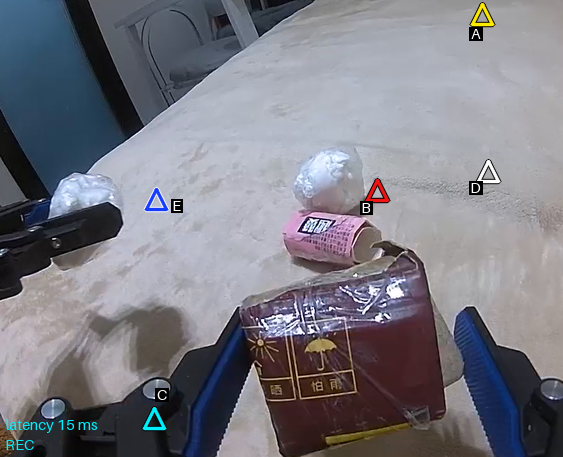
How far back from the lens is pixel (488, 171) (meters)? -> about 0.254 metres
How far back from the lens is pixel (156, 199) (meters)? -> about 0.406 metres
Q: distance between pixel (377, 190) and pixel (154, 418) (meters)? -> about 0.250 metres
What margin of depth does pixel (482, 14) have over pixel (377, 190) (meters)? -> about 0.289 metres
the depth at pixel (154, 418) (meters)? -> about 0.071 metres
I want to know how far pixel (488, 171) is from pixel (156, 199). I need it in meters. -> about 0.332 metres
